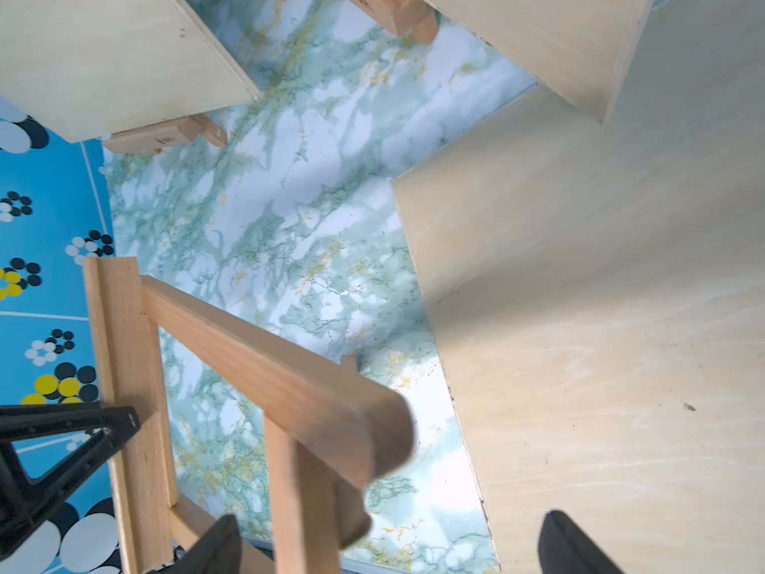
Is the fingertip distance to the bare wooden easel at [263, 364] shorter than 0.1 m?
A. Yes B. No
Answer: A. Yes
